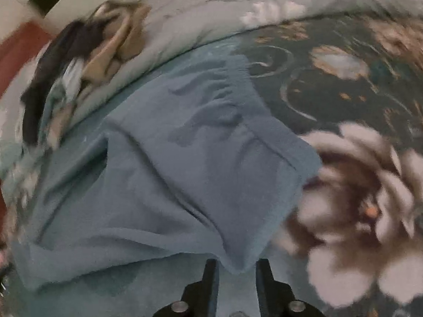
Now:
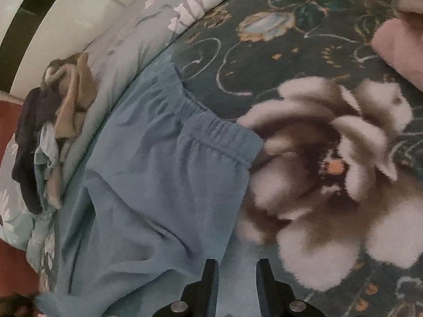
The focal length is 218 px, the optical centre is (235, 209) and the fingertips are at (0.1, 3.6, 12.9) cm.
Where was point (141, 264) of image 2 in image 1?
[154, 238]
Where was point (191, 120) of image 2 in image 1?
[259, 120]
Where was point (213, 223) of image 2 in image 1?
[262, 224]
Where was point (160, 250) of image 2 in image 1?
[189, 231]
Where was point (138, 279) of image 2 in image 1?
[144, 252]
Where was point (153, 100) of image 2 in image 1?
[214, 82]
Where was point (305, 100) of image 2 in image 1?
[361, 146]
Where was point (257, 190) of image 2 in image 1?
[302, 207]
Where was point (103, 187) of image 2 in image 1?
[128, 145]
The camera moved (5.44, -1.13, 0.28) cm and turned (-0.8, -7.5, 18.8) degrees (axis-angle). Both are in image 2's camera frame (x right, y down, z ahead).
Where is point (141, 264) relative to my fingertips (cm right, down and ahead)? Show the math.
Same point in image 1: (154, 238)
Lens distortion: too large to triangulate
Estimated depth ≈ 18.2 cm
Right of the camera ≈ -8.6 cm
Down from the camera ≈ 5.1 cm
Offset = (right, down, depth) - fingertips = (-8.6, 5.1, 18.2) - (0.1, 3.6, 12.9) = (-8.7, 1.5, 5.3) cm
Between the fingers? no
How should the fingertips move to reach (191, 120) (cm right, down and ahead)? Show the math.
Same point in image 1: (259, 120)
Lens distortion: small
With the camera's turn undone = (259, 120) rotated by (0.8, 7.5, -18.8) degrees = (257, 107)
Disparity in x = 257 - 191 = 66 px
Pixels from centre = 257 - 235 = 22 px
Depth = (focal length * move right - pixels from centre * move ahead) / disparity = (218 * 5.44 - 22 * 0.28) / 66 = (1185.92 - 6.16) / 66 = 1179.76 / 66 = 17.9 cm
Right of the camera ≈ -3.8 cm
Down from the camera ≈ -7.9 cm
Offset = (right, down, depth) - fingertips = (-3.8, -7.9, 17.9) - (0.1, 3.6, 12.9) = (-3.9, -11.5, 5.0) cm
Between the fingers? no
